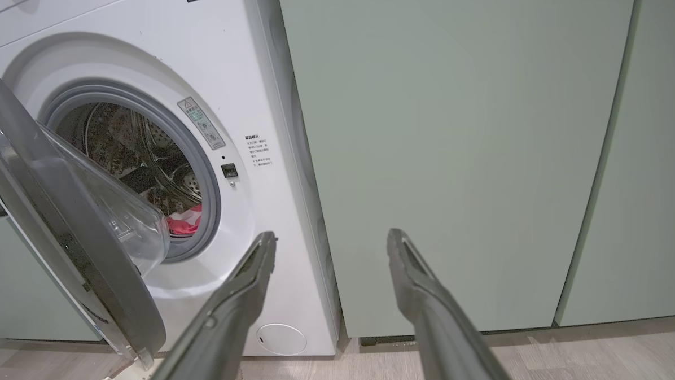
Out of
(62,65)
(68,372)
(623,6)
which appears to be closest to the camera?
(623,6)

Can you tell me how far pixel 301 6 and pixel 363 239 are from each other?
1.134ft

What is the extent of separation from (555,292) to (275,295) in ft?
1.71

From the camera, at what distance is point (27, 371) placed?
739 mm

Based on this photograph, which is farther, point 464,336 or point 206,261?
point 206,261

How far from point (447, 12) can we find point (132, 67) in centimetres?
42.1

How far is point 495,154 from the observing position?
0.40m

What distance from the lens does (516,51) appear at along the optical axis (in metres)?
0.34

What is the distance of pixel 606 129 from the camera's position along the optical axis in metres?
0.38

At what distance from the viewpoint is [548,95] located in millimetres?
361

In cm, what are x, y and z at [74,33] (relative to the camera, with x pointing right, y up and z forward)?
(-35.4, 21.3, 34.5)

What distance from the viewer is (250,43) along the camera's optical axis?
34.1 cm

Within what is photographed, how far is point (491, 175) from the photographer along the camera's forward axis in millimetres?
412

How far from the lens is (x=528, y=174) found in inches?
16.12

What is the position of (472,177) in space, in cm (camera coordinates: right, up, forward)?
(19.8, 1.8, 41.4)

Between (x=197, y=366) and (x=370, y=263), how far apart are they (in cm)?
45.6

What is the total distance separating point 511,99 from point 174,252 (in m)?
0.62

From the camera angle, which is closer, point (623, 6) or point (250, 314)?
point (250, 314)

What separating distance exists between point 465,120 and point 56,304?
3.184 feet

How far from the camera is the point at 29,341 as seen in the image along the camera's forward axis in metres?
0.84

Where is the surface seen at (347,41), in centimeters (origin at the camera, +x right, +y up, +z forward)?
(1.2, 18.3, 34.2)

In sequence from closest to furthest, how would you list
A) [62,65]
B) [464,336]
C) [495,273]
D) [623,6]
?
[464,336] < [623,6] < [62,65] < [495,273]

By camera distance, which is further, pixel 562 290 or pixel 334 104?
pixel 562 290
